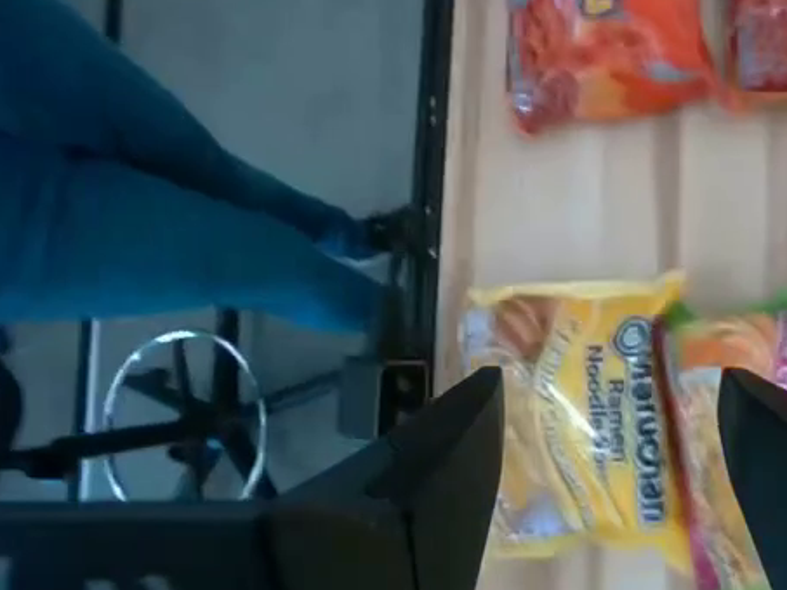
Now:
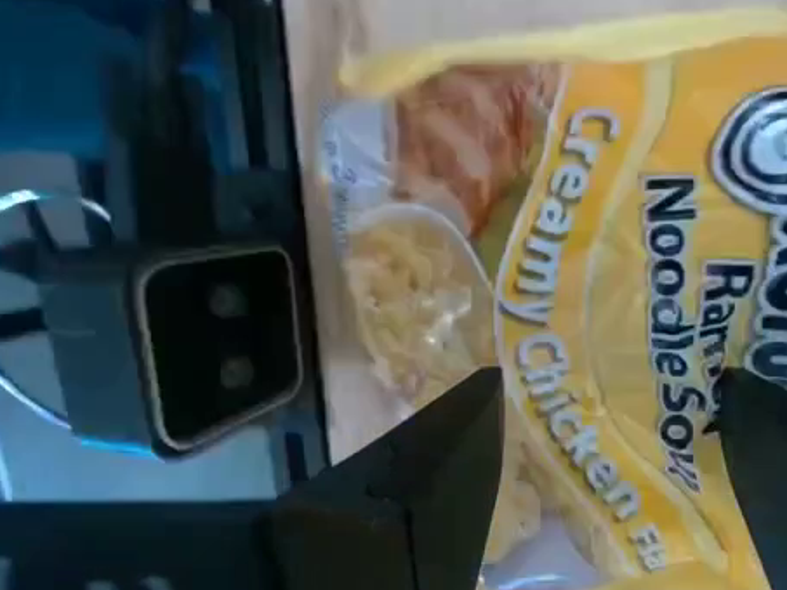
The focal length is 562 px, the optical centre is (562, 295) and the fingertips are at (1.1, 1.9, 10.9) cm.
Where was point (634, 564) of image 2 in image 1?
[582, 523]
